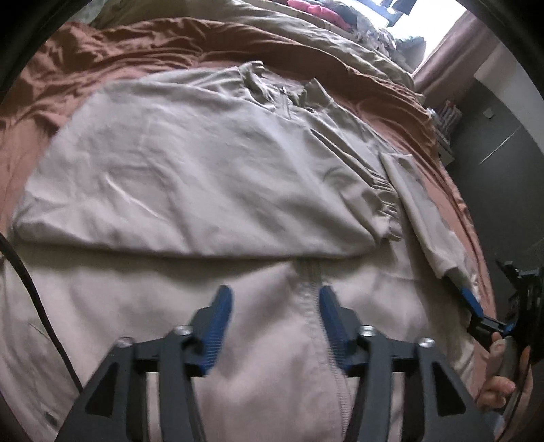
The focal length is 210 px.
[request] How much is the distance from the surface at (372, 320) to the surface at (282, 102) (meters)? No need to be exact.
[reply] The distance is about 0.34 m.
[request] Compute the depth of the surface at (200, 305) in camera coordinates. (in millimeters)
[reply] 131 mm, roughly.
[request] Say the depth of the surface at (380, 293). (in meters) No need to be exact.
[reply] About 0.18 m.
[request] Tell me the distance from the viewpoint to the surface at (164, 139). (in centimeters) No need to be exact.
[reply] Roughly 18 cm from the viewpoint.
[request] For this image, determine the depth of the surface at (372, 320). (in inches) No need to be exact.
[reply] Depth: 6 in.
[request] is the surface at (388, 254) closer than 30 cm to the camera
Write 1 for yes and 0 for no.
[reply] 1
